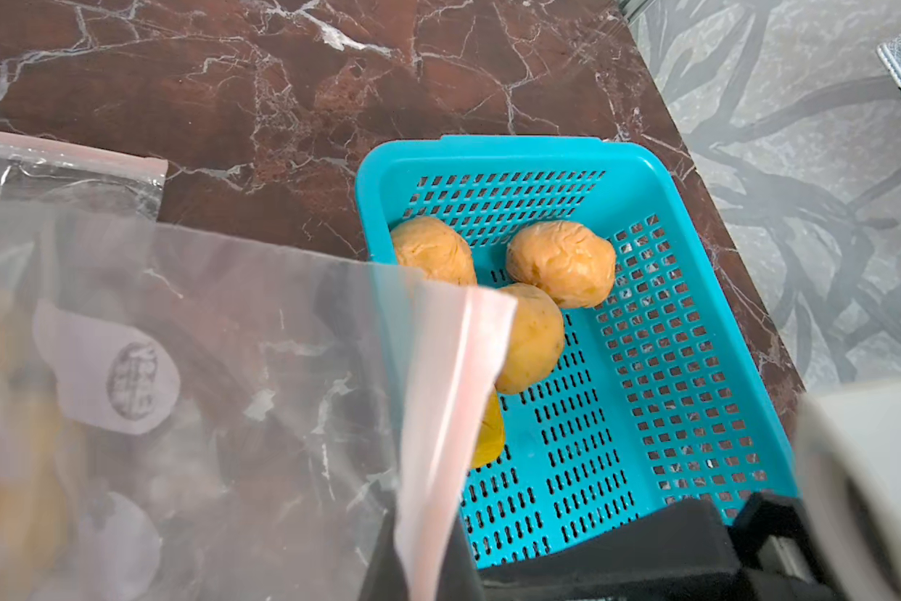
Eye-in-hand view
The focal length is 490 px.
the blue basket at 651,425 sideways distance from gripper: Right 179 millimetres.
distance camera to the blue basket at 651,425: 382 millimetres.
